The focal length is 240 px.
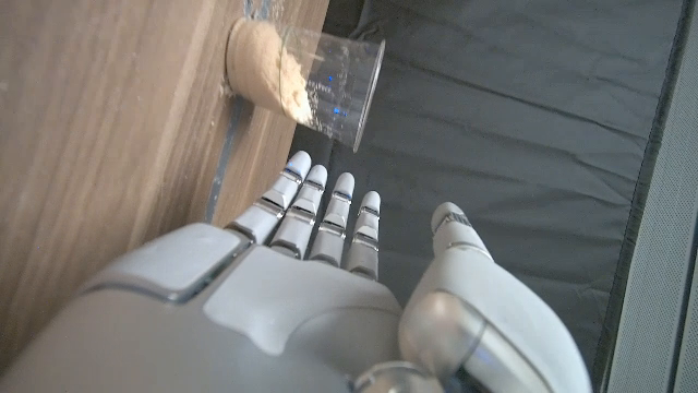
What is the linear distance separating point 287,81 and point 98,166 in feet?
0.458

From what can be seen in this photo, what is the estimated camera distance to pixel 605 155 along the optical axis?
23.15 inches

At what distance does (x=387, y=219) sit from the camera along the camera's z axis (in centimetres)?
54.3

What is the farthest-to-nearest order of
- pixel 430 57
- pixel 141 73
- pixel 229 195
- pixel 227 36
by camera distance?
1. pixel 430 57
2. pixel 229 195
3. pixel 227 36
4. pixel 141 73

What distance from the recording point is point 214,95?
7.81 inches

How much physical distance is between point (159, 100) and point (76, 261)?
89mm

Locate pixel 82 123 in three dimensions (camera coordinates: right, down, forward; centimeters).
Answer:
(-11.9, -3.3, 10.6)

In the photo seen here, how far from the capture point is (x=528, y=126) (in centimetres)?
56.8

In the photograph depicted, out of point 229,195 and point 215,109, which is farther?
point 229,195

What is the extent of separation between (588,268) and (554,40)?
1.677 ft

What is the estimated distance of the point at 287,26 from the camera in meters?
0.209

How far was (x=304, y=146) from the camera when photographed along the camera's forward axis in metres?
0.522

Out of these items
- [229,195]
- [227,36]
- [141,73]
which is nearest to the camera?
[141,73]

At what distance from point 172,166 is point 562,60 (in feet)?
2.616

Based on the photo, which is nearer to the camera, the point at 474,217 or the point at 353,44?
the point at 353,44

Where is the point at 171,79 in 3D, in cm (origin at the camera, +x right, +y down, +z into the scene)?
(-11.2, -7.2, 14.9)

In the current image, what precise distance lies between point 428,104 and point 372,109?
0.419 feet

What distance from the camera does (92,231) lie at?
12.3 cm

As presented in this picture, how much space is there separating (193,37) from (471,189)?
0.555 meters

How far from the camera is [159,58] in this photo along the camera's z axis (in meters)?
0.137

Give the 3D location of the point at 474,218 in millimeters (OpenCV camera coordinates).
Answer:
(282, 29, 562)

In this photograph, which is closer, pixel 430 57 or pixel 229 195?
pixel 229 195

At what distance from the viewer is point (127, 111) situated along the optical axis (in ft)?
0.413
